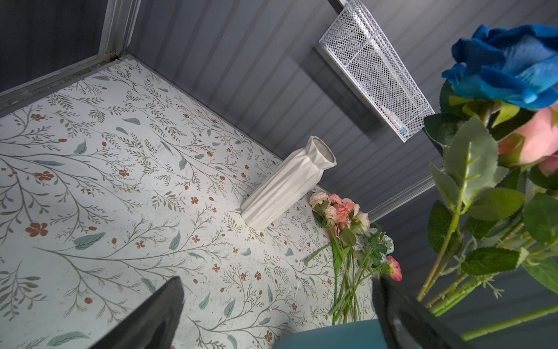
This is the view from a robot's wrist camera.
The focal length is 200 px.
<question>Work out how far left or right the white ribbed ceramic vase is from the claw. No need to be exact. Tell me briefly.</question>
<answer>Probably 20 mm to the right.</answer>
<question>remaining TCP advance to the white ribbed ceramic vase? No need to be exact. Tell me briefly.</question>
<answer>Estimated 278 mm.</answer>
